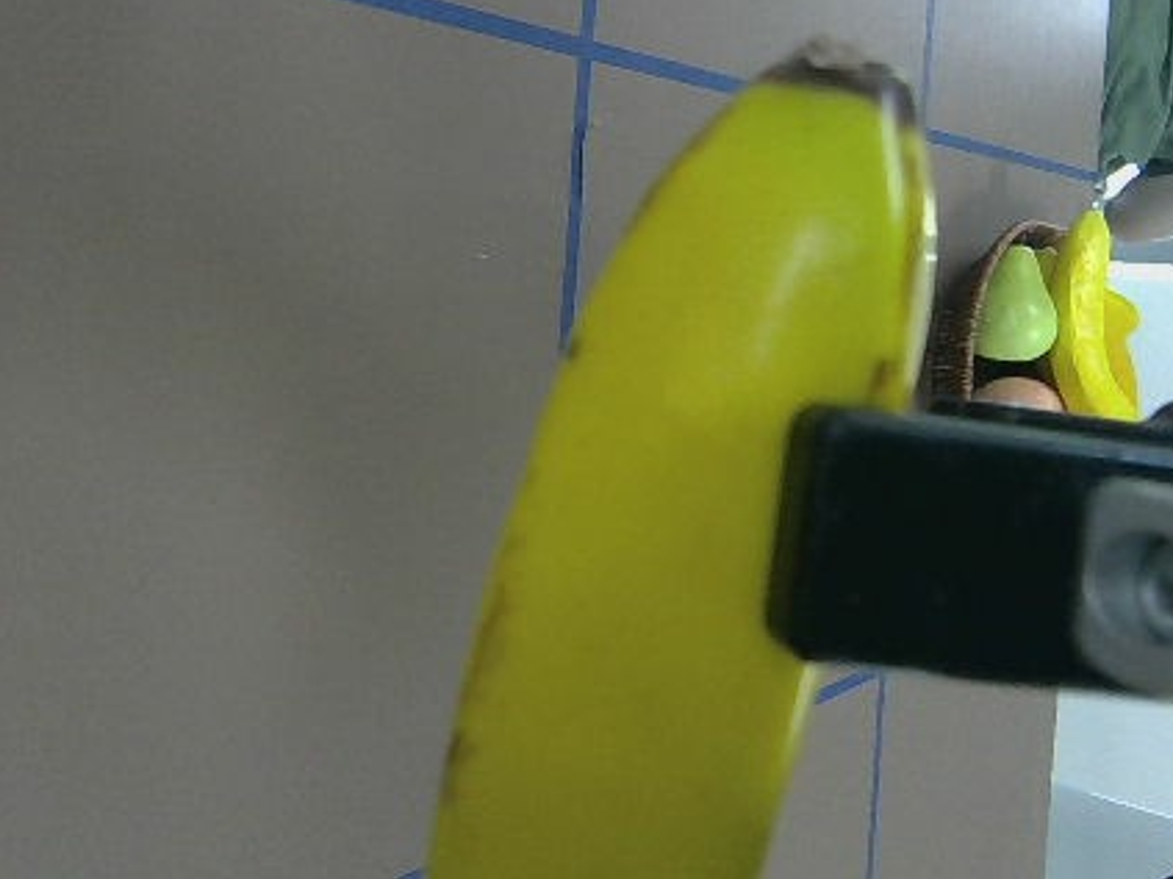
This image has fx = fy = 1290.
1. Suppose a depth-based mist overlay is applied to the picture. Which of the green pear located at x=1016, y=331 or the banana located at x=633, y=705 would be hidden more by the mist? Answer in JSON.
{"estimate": "the green pear"}
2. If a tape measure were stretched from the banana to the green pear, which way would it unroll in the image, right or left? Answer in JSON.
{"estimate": "right"}
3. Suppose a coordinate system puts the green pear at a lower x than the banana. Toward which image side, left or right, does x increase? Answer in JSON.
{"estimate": "left"}
